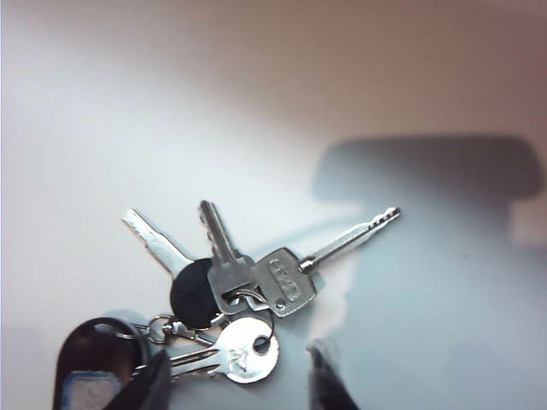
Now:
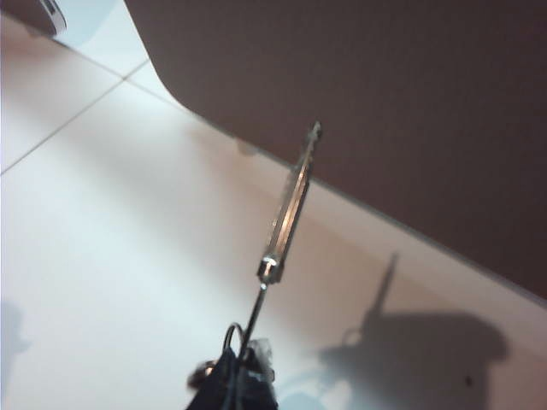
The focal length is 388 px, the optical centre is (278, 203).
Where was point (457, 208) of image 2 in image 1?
out of view
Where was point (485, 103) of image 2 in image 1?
out of view
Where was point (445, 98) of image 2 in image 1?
out of view
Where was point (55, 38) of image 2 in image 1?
out of view
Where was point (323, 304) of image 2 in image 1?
[320, 75]
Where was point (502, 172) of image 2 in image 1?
out of view
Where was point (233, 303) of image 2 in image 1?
[175, 105]
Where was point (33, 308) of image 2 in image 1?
out of view
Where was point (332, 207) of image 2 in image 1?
out of view
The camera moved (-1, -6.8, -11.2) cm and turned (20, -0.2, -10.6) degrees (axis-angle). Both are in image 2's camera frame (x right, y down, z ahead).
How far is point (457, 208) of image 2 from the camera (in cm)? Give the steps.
In image 1: out of view, so can't triangulate
Depth by eye ≈ 24.6 cm
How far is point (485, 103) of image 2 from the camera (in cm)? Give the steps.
In image 1: out of view, so can't triangulate
Depth by eye ≈ 18.0 cm
